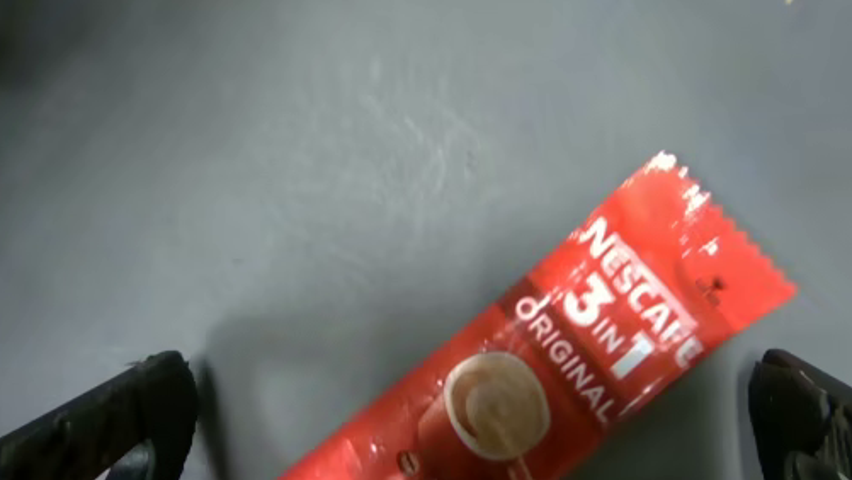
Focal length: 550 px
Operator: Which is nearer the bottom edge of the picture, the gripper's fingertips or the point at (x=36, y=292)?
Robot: The gripper's fingertips are nearer the bottom of the picture than the point at (x=36, y=292).
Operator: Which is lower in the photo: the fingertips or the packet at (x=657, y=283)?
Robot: The fingertips are lower in the photo.
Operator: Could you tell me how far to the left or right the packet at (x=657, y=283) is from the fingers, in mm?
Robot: It comes to 32 millimeters to the right.
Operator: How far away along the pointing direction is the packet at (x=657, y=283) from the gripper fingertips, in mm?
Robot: The packet at (x=657, y=283) is 9 millimeters ahead.
